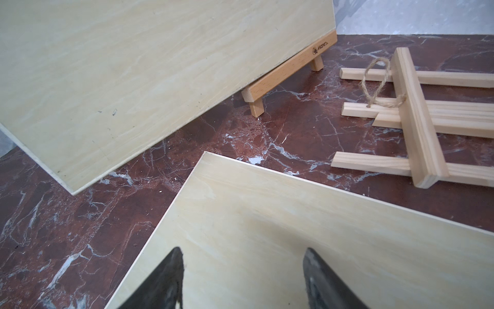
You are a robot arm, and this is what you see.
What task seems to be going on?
Placing flat boards on wooden stands
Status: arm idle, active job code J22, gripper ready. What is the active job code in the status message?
The active job code is J22.
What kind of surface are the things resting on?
They are resting on a dark reddish-brown surface with a marbled pattern and pale veins.
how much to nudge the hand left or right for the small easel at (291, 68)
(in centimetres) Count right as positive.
7.4
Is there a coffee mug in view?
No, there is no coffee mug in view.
